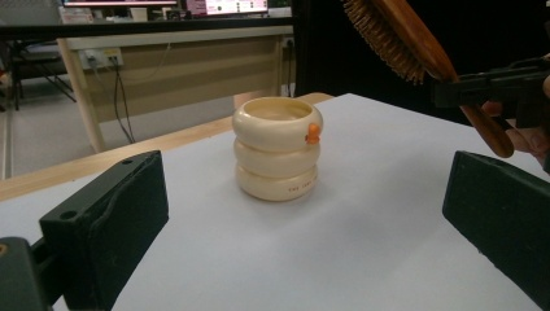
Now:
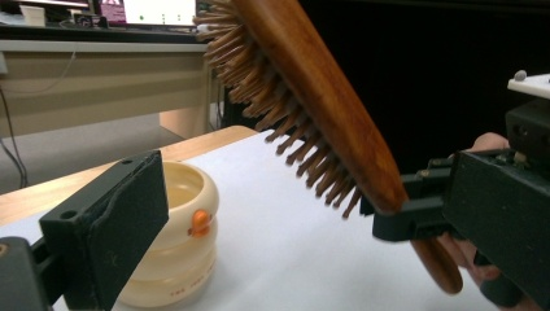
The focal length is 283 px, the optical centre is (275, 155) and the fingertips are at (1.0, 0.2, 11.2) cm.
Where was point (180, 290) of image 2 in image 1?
[295, 188]
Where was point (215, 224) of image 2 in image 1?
[319, 146]
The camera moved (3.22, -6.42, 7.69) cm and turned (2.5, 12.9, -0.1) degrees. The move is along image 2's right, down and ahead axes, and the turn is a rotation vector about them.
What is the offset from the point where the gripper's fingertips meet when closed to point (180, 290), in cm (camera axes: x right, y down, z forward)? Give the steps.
Match in image 1: (295, 188)
Lens distortion: small
With the camera's turn undone = (295, 188) rotated by (-2.5, -12.9, 0.1) degrees = (231, 201)
Disparity in y = 201 − 290 = -89 px
Pixels from centre = 201 − 155 = 46 px
Depth = (focal length × move down − pixels from centre × move ahead) ÷ disparity = (283 × (-6.42) − 46 × 7.69) ÷ (-89) = (-1816.86 − 353.74) ÷ (-89) = -2170.6 ÷ (-89) = 24.4 cm
Right of the camera ≈ -8.2 cm
Down from the camera ≈ 11.8 cm
From the fingertips = (right, down, depth) − fingertips = (-8.2, 11.8, 24.4) − (1.0, 0.2, 11.2) = (-9.2, 11.6, 13.2) cm
Would closing now pinch that exact spot? no
